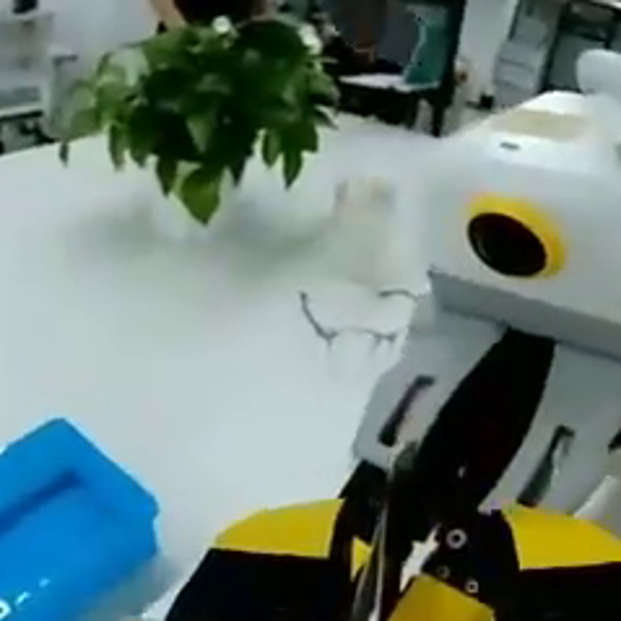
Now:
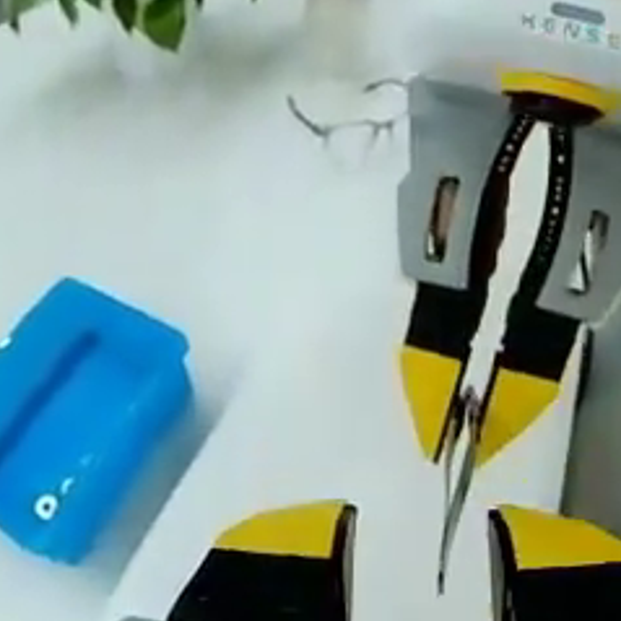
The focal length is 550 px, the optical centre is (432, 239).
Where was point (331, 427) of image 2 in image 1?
hidden
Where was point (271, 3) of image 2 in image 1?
[302, 196]
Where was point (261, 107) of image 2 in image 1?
[277, 297]
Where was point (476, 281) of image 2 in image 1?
moved
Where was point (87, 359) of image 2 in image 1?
[64, 494]
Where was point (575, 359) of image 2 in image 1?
hidden
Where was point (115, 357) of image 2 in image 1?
[91, 500]
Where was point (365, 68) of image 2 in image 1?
[381, 275]
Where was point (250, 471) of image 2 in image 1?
out of view
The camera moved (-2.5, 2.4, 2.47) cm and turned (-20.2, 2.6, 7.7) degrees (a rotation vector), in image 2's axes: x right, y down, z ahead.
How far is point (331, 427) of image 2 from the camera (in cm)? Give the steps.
Match in image 1: hidden, so can't triangulate
Estimated depth ~ 33.7 cm
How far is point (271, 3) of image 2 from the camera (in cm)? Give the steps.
Match in image 1: (302, 196)
Lens distortion: too large to triangulate
Estimated depth ~ 91.7 cm
